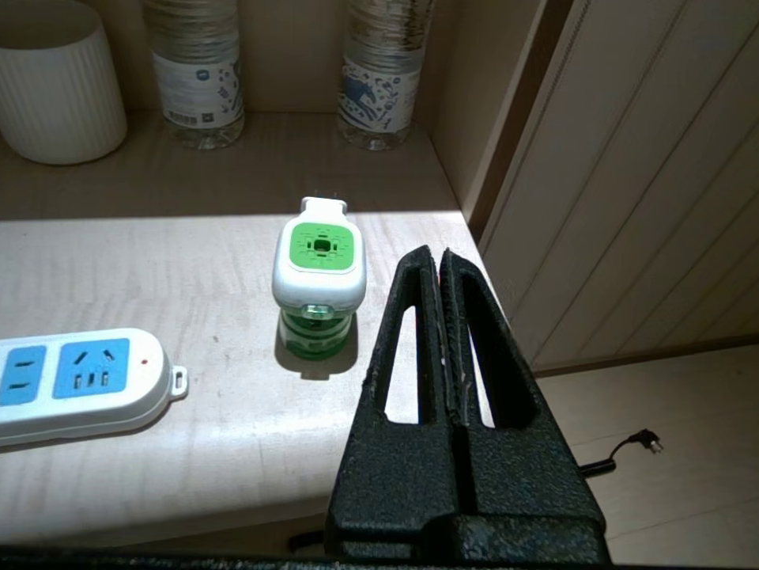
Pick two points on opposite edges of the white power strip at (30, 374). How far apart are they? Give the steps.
Actual span ≈ 5.7 cm
Edges: (27, 337), (38, 441)
Apparent span = sqrt((38 - 27)^2 + (441 - 337)^2) = 105 px
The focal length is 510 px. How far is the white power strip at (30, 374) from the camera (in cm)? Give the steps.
Distance from the camera = focal length * actual span / apparent span = 510 * 5.7 / 105 = 27.7 cm
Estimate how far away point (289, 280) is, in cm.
27.1
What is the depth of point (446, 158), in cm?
48.5
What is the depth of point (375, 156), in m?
0.49
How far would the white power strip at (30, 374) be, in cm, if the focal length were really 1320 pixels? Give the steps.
Distance from the camera = focal length * actual span / apparent span = 1320 * 5.7 / 105 = 71.7 cm
